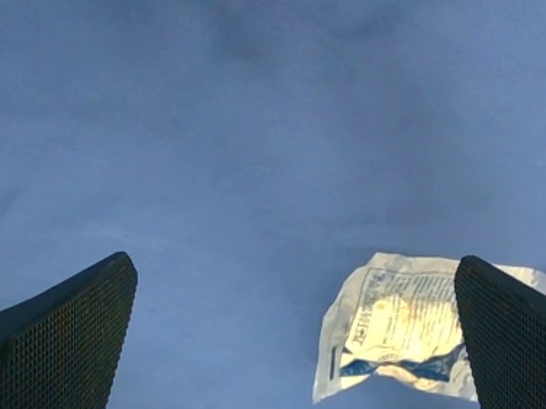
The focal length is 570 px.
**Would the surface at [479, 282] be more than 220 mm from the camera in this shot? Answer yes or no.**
no

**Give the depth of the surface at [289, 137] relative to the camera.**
244 mm

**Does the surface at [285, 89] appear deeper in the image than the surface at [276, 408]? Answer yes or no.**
no

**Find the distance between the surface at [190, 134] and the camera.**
242 mm

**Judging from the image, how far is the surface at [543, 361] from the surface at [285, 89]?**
159 mm

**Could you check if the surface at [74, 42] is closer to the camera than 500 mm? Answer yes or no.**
yes

